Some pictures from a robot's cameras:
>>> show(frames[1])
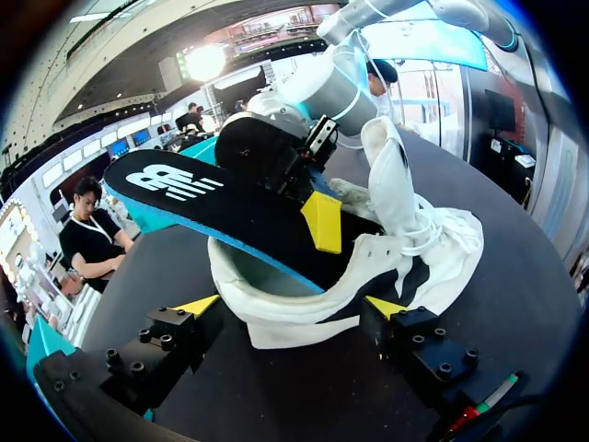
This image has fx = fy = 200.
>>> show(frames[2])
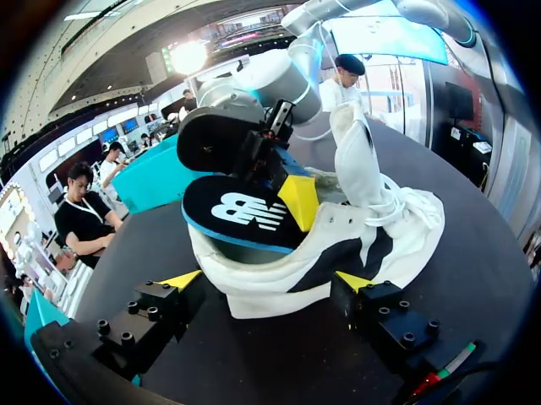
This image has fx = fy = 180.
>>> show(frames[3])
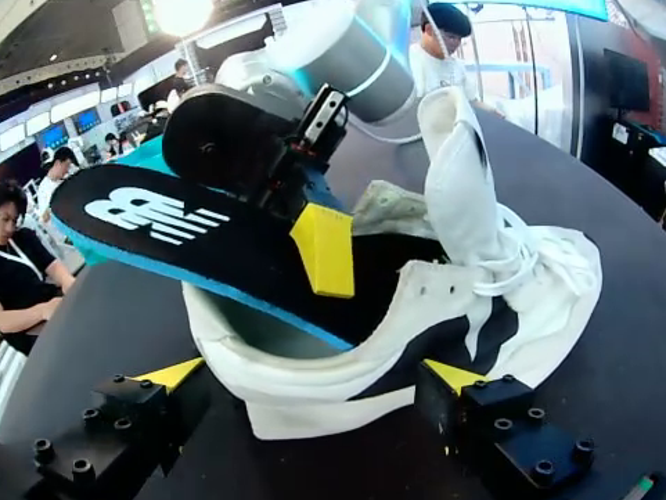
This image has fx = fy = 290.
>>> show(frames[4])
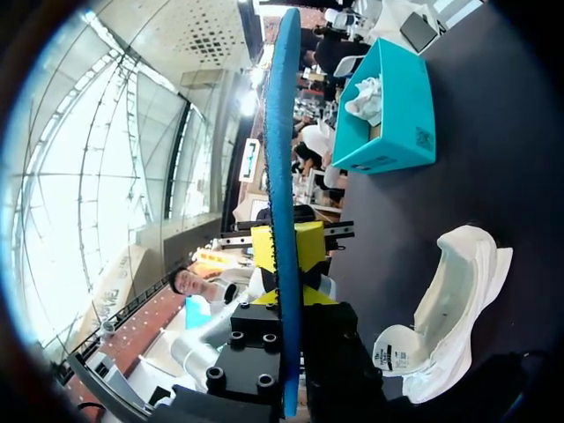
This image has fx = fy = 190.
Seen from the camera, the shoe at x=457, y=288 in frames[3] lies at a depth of twelve centimetres.
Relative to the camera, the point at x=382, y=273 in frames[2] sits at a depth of thirteen centimetres.
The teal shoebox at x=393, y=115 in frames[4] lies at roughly twenty-seven centimetres from the camera.
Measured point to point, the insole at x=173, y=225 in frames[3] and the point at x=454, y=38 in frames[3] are one hundred forty-five centimetres apart.
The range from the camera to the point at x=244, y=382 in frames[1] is fourteen centimetres.
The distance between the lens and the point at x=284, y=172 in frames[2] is thirteen centimetres.
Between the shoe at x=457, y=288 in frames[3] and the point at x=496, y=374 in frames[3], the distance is six centimetres.
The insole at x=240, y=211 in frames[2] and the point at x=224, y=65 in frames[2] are seven hundred six centimetres apart.
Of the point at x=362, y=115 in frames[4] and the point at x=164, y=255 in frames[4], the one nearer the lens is the point at x=362, y=115 in frames[4].
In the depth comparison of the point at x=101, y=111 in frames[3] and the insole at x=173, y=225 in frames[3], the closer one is the insole at x=173, y=225 in frames[3].
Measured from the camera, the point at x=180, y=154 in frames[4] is five hundred one centimetres away.
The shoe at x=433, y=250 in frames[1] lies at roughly twelve centimetres from the camera.
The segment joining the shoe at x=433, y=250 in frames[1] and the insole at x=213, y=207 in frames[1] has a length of sixteen centimetres.
